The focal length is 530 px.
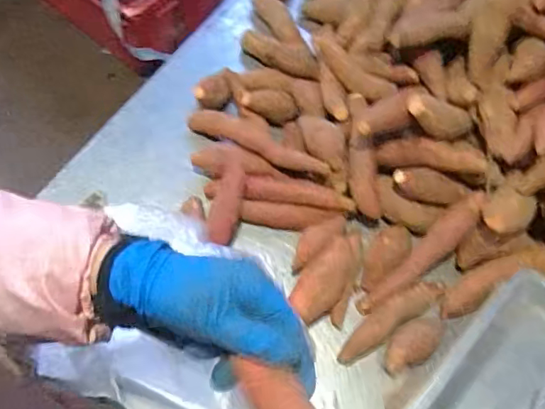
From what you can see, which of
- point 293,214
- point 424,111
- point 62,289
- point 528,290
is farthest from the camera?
point 293,214

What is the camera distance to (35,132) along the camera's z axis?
1.796 metres

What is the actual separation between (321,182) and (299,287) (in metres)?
0.127

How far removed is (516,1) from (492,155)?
0.528 feet

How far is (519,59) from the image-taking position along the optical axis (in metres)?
0.563

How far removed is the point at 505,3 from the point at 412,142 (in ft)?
0.555

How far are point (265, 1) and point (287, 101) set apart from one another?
0.174 m

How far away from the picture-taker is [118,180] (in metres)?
0.651

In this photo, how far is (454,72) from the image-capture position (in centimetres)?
60.9

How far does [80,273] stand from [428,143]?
410 mm

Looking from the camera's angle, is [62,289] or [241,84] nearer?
[62,289]

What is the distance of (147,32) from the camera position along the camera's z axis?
4.988ft

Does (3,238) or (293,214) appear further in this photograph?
(293,214)

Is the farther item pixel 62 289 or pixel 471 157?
pixel 471 157

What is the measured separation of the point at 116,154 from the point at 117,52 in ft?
3.453

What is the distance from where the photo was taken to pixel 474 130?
1.998ft

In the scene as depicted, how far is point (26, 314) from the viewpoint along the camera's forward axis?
0.339 metres

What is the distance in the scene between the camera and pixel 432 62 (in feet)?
2.036

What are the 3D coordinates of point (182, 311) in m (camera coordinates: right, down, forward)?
(-0.057, 0.067, 0.334)

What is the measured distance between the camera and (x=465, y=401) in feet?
1.512

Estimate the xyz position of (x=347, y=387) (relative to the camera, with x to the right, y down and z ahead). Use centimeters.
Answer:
(8.0, 19.4, 56.7)

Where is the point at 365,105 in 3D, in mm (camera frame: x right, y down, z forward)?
(107, -114, 615)

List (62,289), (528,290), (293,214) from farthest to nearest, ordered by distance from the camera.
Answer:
(293,214), (528,290), (62,289)
